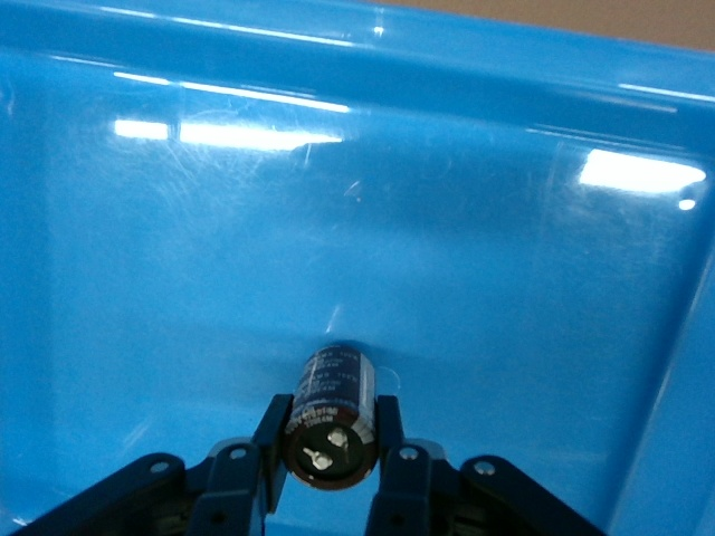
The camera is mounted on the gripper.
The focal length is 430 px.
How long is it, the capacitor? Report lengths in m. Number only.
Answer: 0.05
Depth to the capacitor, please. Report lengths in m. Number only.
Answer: 0.13
